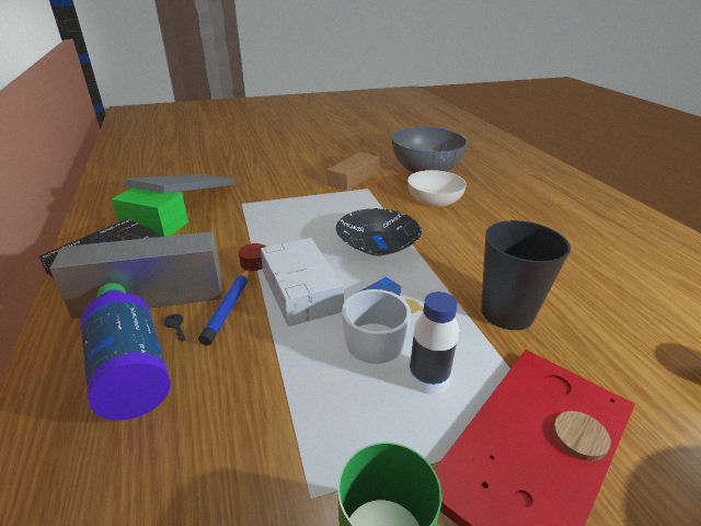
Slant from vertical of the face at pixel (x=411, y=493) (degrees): 3
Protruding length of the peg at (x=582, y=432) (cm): 0.8
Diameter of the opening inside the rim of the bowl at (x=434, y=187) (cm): 10.1
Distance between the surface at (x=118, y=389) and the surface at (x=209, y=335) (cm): 11.7
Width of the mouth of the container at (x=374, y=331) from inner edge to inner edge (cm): 6.6
